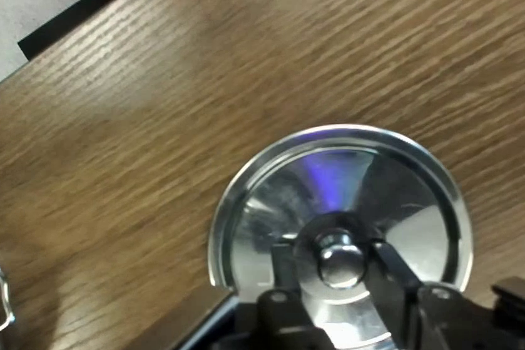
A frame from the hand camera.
- Jaw opening for the round knob seen at (340, 255)? Reply in plain English.
- Close to 0.016 m.
- Compute the depth of the lid seen at (354, 169) in camera coordinates. Reply in plain English.
- About 0.158 m from the camera.
